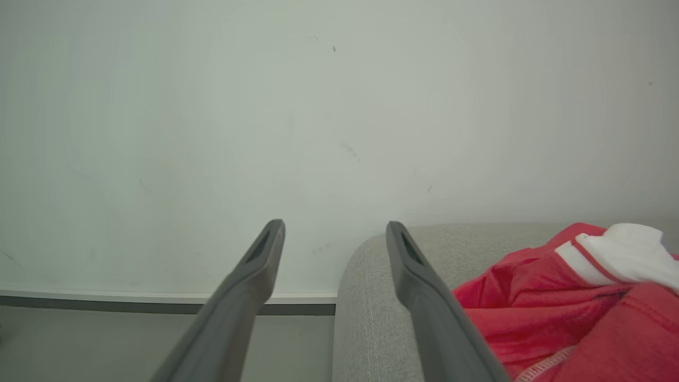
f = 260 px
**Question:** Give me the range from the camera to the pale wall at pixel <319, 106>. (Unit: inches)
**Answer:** I'd say 17.7 in.

